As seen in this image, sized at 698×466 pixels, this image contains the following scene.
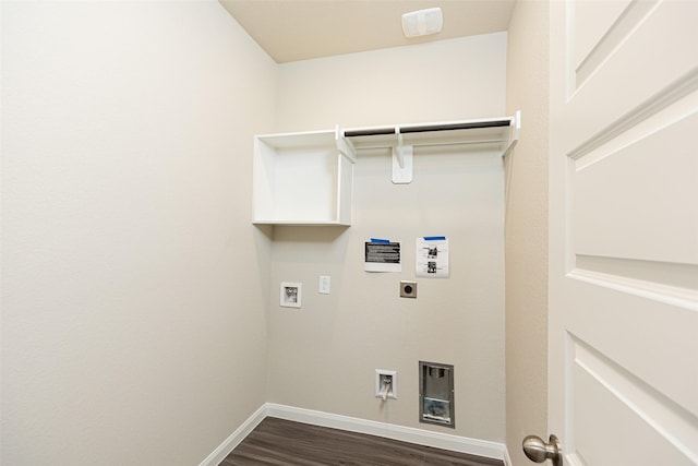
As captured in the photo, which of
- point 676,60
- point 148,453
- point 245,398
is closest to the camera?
point 676,60

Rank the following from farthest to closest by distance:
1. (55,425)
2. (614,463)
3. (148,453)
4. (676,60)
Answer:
(148,453), (55,425), (614,463), (676,60)

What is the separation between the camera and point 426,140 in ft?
6.29

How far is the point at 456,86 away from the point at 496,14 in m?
0.41

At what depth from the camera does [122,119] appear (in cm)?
117

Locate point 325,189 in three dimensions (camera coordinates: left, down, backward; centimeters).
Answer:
(17, -32, -215)

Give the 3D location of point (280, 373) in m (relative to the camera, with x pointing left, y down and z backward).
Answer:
(0.51, 1.05, -2.18)

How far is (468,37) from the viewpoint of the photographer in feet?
6.23

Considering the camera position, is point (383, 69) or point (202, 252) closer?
point (202, 252)

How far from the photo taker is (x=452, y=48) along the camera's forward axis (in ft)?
6.32

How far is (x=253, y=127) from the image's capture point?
79.0 inches

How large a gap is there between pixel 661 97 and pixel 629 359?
35cm

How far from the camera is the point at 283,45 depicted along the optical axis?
80.6 inches

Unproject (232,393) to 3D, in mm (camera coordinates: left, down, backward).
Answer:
(735, 1014, -1843)

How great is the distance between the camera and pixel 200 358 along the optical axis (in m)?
1.58

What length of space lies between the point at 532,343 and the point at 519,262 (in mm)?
401

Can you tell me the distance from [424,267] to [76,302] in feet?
5.68

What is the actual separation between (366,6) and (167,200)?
1515mm

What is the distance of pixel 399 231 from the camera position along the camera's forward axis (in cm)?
201

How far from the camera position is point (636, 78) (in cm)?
40

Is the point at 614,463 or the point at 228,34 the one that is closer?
the point at 614,463

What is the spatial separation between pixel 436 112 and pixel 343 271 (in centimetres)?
126
